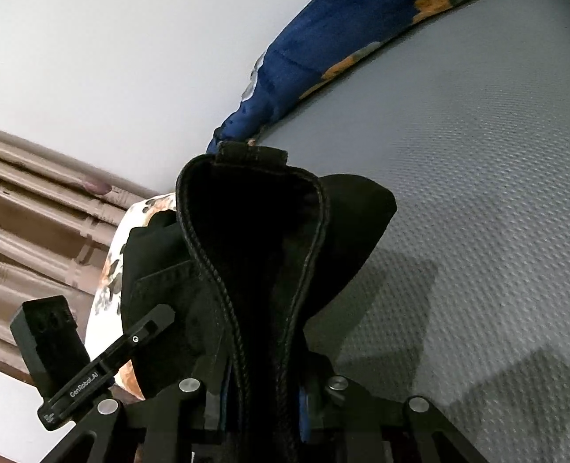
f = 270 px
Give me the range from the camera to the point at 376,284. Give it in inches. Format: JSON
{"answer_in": 7.4}

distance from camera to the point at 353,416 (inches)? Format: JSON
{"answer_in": 2.4}

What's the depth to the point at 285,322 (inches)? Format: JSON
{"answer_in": 3.5}

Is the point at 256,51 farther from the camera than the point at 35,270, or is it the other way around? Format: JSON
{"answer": "point at 35,270"}

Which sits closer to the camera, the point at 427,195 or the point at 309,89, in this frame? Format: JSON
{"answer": "point at 427,195"}

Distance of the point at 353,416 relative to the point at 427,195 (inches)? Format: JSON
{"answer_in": 6.6}

